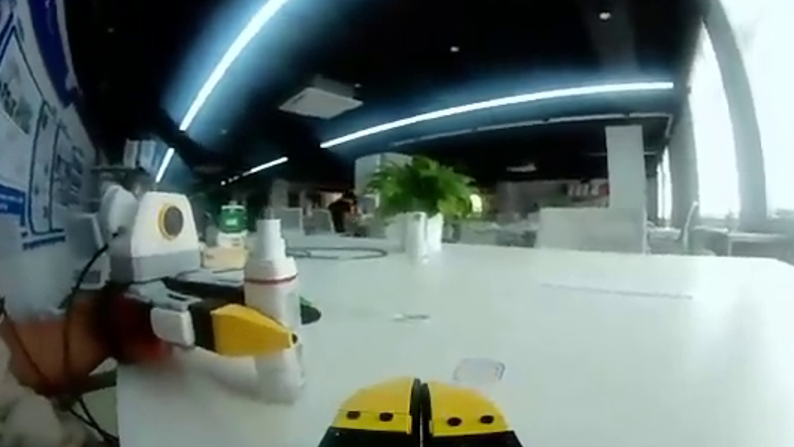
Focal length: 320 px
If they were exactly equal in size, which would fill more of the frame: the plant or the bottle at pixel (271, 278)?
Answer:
the bottle
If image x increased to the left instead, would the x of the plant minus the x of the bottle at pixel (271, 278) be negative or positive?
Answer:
negative
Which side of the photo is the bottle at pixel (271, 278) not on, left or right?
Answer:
right
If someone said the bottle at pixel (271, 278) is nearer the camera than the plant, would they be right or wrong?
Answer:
right
